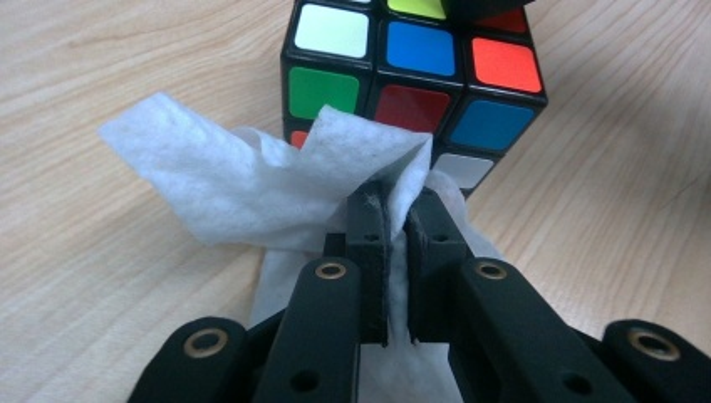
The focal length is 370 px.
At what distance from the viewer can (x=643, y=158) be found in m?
0.152

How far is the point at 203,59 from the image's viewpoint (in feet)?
0.465

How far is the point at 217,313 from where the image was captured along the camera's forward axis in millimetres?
99

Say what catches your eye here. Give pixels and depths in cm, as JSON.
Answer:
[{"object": "white wipe", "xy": [235, 178], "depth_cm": 8.4}]

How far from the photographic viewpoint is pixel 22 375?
86 mm

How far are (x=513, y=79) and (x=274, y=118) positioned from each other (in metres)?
0.084

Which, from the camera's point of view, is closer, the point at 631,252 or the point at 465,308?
the point at 465,308

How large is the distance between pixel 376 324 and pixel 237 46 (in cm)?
12.7

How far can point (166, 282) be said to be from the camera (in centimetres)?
10.1

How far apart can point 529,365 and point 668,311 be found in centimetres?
11.1

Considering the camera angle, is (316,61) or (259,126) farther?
(259,126)

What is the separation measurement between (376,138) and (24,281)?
0.100 metres

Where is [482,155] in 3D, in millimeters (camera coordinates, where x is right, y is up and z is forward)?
(33, 12, 95)

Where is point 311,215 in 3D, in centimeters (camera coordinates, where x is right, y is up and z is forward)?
(-1.1, -0.3, 9.3)

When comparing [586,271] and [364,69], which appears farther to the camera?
[586,271]

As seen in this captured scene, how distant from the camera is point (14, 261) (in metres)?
0.097

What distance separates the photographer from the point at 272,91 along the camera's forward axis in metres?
0.139

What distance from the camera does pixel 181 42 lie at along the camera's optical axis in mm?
144
